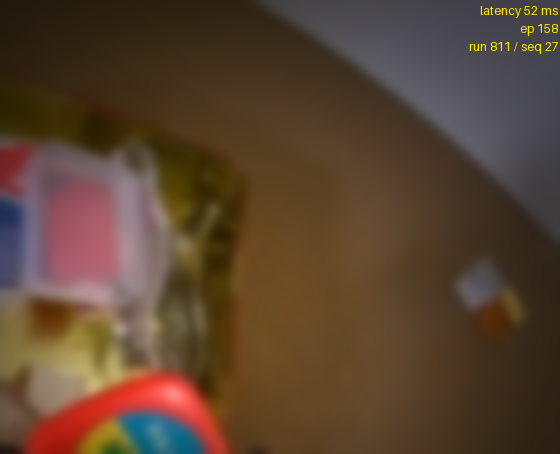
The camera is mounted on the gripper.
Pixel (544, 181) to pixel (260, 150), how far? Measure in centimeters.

41.0 cm

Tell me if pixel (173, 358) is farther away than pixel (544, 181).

No

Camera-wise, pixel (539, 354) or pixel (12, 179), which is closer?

Pixel (12, 179)

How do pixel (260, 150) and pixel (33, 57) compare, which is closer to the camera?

Pixel (33, 57)

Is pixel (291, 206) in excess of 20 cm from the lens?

Yes

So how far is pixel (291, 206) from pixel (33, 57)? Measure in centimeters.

20.8 cm

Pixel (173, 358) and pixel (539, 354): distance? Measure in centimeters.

42.0 cm

